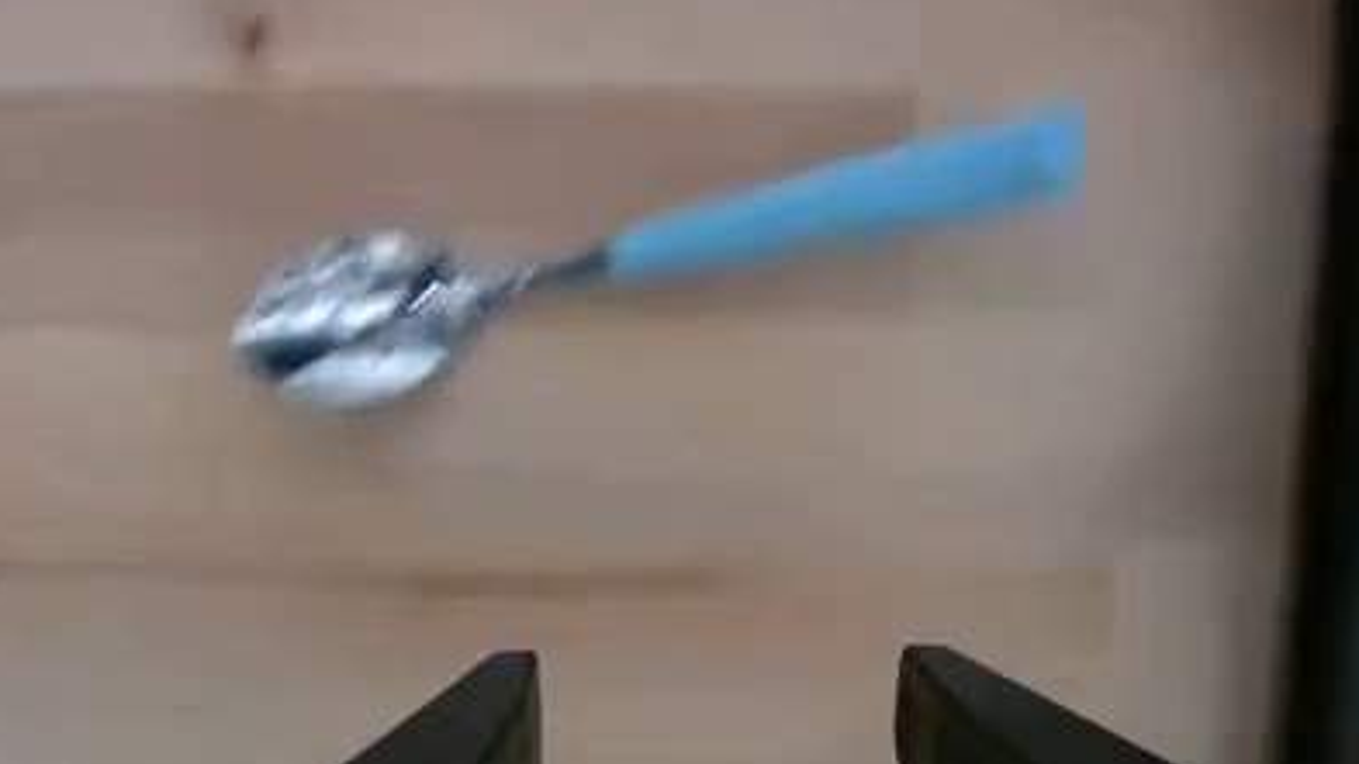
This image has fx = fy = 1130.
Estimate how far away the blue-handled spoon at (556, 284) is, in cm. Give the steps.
True size ≈ 17.3 cm
Edges: (237, 343), (1077, 189)
Size in the image = √((1077 - 237)² + (343 - 189)²) = 854 px
Depth = focal length · true size / size in the image = 1130 · 17.3 / 854 = 22.9 cm
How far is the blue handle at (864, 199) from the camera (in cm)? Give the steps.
True size ≈ 9.9 cm
Edges: (609, 264), (1085, 143)
Size in the image = √((1085 - 609)² + (264 - 143)²) = 491 px
Depth = focal length · true size / size in the image = 1130 · 9.9 / 491 = 22.8 cm
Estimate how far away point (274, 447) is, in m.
0.229
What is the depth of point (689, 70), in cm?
22.1
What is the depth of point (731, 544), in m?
0.241
